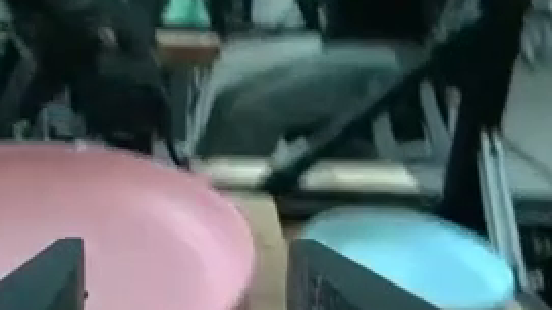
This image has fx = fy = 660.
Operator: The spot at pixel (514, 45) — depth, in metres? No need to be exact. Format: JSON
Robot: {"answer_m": 0.72}
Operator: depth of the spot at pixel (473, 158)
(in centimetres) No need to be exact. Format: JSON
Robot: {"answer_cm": 76}
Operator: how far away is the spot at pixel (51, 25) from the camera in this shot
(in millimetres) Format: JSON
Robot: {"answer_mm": 414}
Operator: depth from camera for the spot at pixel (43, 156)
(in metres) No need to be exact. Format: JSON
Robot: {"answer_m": 0.30}
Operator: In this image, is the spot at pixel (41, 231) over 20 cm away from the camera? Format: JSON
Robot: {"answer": true}
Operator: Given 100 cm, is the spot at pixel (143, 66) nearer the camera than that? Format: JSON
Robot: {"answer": true}
